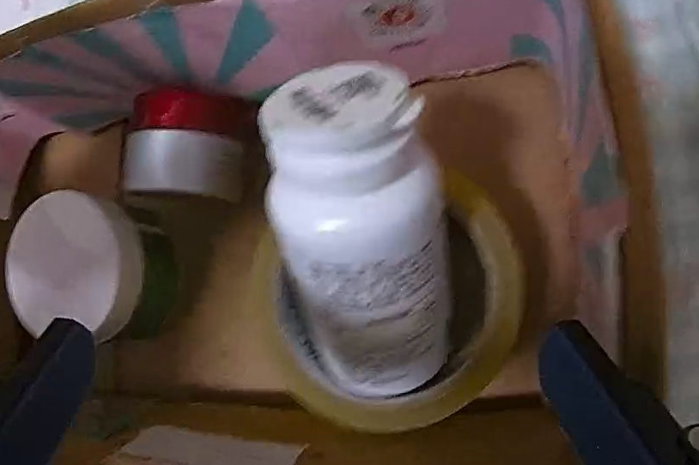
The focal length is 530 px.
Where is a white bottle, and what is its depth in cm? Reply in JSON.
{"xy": [356, 203], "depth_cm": 12.6}
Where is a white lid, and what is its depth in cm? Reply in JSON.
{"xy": [75, 254], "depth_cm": 19.4}
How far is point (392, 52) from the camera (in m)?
0.183
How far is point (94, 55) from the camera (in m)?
0.194
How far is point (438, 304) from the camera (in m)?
0.150
